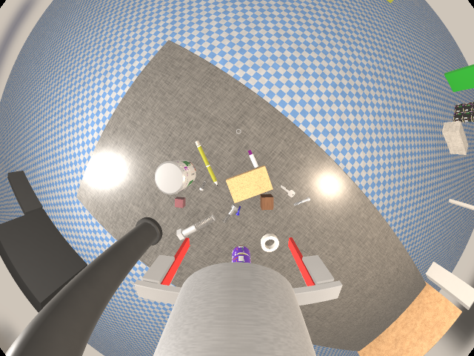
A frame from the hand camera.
### Euclidean distance, fingertips → the key in meters?
Estimated at 0.349 m.

### I need the approach-axis distance from the fingertips to pixel column 264, row 152. Give it in meters.
Approximately 0.325 m.

### Relative to the gripper, where exactly is the pen: left/right, above/below, ahead/behind in meters?
To get to the pen: 0.089 m to the left, 0.060 m up and 0.313 m forward.

### How big is the sideways gap from the hand to the box seen at column 249, row 184, and which way in meters?
Probably 0.023 m to the right.

